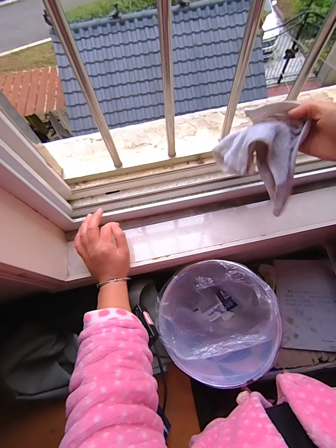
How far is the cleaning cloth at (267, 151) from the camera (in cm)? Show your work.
Endpoints: (298, 103), (238, 175)
Real size ≈ 15.6 cm
Apparent size = √((298 - 238)² + (175 - 103)²) = 94 px
Focal length ≈ 230 px
Distance = focal length × real size / apparent size = 230 × 15.6 / 94 = 38.2 cm
